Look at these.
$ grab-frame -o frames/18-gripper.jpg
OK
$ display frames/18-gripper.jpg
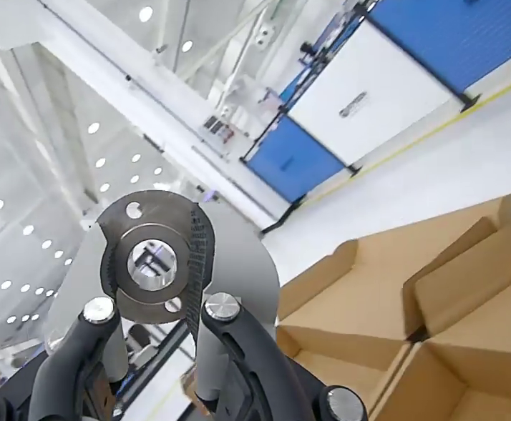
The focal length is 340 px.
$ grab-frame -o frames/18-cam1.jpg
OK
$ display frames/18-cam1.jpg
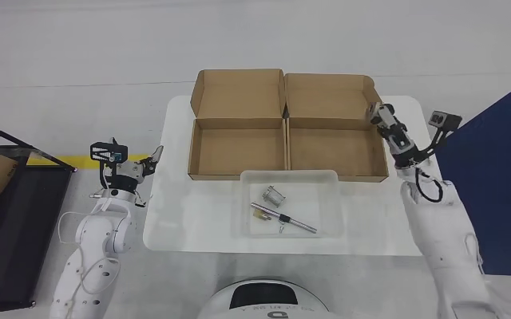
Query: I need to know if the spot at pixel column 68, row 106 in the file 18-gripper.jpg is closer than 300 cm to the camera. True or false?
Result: false
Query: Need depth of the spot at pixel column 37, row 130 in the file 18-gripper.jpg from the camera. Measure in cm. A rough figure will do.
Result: 346
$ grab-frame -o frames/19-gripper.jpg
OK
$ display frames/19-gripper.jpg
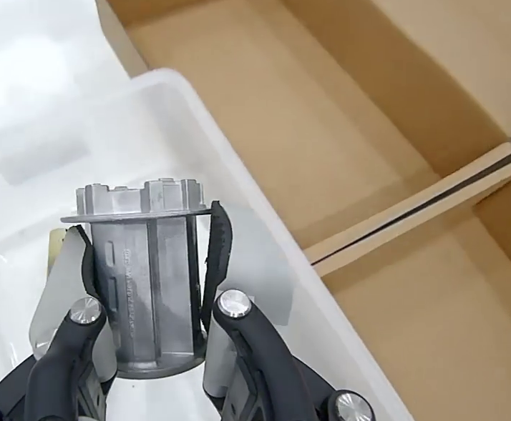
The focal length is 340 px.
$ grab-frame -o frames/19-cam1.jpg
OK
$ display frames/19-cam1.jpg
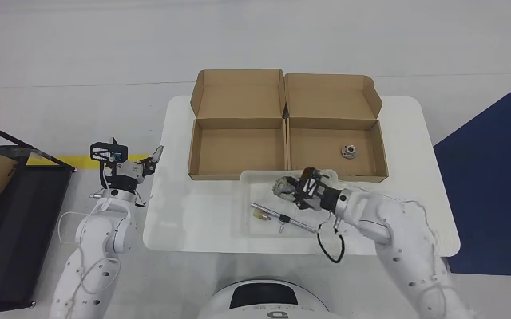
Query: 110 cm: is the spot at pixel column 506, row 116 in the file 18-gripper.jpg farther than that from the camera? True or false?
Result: true
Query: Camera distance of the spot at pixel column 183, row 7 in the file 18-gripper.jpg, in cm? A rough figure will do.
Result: 419
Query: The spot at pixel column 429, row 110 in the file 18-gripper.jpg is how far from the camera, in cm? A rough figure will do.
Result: 342
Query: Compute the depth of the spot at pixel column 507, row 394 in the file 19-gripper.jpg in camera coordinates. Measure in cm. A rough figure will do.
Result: 27
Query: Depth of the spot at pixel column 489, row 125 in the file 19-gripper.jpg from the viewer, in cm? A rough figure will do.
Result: 30
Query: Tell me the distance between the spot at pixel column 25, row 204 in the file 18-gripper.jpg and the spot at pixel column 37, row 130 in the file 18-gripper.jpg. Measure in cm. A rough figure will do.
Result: 144
